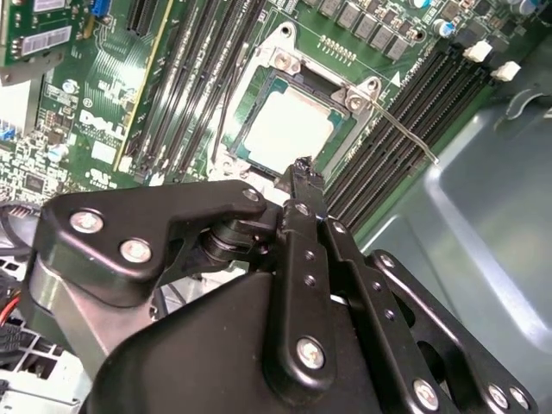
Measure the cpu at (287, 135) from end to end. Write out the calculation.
Actual size ~ 4.8 cm
Edge pixels: (269, 167), (310, 97)
Size in the image = sqrt((310 - 269)**2 + (167 - 97)**2) = 81 px
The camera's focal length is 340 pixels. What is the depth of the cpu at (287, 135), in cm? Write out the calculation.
Distance from the camera = focal length * actual size / size in the image = 340 * 4.8 / 81 = 20.1 cm
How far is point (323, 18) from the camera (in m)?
0.172
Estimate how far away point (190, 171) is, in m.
0.221
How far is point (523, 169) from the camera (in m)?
0.163
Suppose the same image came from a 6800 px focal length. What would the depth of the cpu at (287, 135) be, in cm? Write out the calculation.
Distance from the camera = focal length * actual size / size in the image = 6800 * 4.8 / 81 = 403.0 cm
